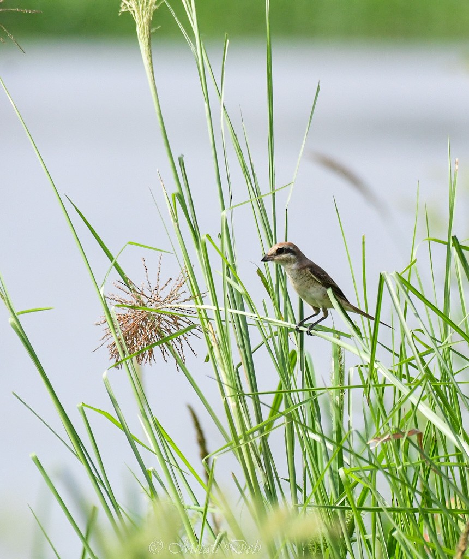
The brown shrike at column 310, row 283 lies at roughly 1.205 metres from the camera.
